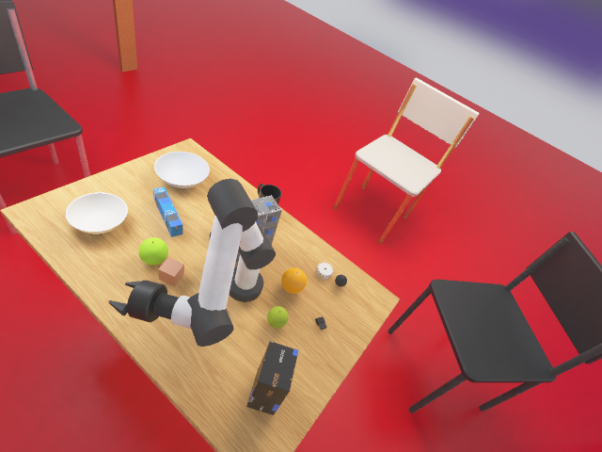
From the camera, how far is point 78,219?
Approx. 1056 mm
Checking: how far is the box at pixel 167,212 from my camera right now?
Approx. 1116 mm
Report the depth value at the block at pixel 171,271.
Approx. 978 mm
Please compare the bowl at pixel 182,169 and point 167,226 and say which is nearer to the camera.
Point 167,226
